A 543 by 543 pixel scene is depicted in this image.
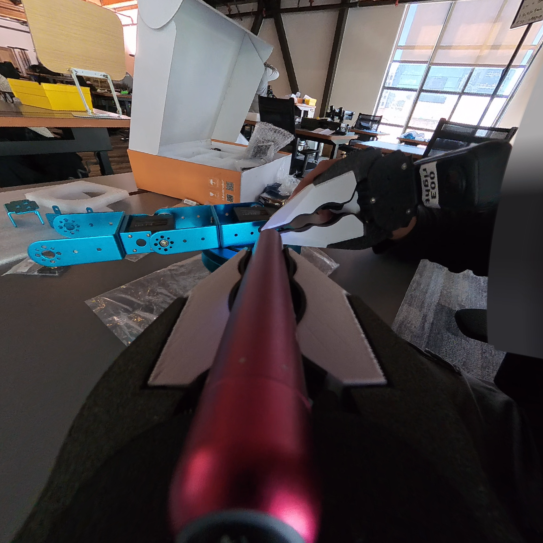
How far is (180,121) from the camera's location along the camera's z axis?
1.930 ft

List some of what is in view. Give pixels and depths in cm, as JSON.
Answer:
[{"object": "dark red electric screwdriver", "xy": [258, 352], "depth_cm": 5.4}, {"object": "dark table", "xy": [58, 338], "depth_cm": 21.8}]

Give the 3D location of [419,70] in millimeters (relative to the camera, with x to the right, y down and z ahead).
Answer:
(2957, -4014, 4551)

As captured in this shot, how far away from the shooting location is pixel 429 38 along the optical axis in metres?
4.293

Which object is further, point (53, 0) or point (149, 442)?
point (53, 0)

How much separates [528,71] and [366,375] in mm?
6568

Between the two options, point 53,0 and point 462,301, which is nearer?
point 53,0

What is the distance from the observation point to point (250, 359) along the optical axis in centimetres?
5.2

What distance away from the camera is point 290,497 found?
0.041 metres

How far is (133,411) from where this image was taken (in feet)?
0.185

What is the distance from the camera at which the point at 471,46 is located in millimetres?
4043

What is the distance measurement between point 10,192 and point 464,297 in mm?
2231

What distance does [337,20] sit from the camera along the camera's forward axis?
16.021 feet

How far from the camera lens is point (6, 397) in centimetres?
17.5

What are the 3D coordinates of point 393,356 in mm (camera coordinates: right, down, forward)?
(38, 26, 70)

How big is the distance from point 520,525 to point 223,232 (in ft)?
1.516

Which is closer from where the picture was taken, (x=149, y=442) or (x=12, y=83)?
(x=149, y=442)

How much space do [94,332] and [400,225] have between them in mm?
327
